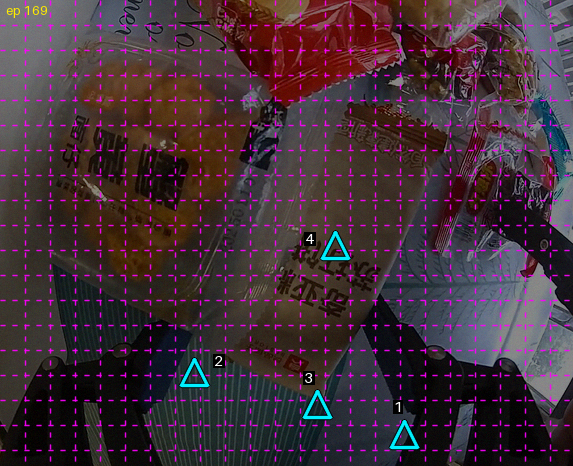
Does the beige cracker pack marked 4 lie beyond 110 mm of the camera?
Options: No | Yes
No
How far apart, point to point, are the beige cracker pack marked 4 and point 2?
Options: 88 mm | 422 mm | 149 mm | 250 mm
88 mm
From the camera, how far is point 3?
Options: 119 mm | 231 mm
119 mm
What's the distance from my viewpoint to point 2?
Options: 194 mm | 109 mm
109 mm
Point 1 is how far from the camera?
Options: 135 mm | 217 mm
135 mm
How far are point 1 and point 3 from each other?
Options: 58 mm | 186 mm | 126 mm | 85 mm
85 mm
